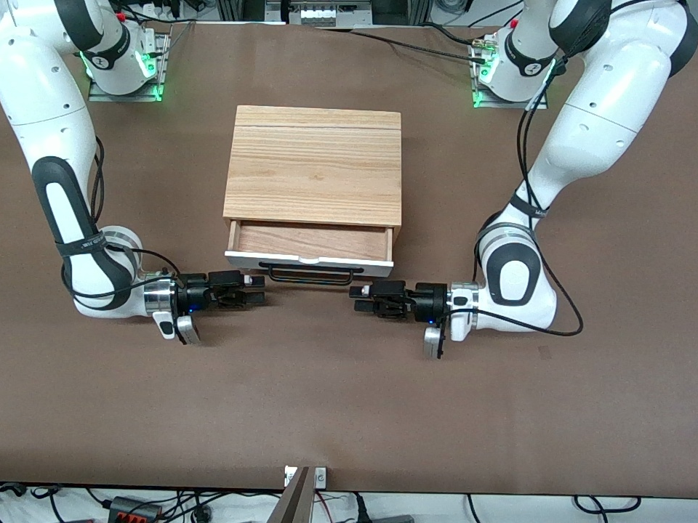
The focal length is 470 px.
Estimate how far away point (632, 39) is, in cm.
63.9
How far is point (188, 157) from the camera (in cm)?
121.3
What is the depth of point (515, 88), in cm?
122.6
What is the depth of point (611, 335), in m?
1.05
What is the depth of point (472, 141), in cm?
122.2
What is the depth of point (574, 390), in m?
1.02
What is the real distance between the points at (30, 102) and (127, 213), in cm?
50.4
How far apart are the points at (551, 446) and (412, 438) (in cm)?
28.6
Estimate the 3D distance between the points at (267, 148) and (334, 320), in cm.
40.5
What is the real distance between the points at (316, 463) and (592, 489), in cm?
56.1
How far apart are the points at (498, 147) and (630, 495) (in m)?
0.82
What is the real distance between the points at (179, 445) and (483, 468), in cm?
63.1
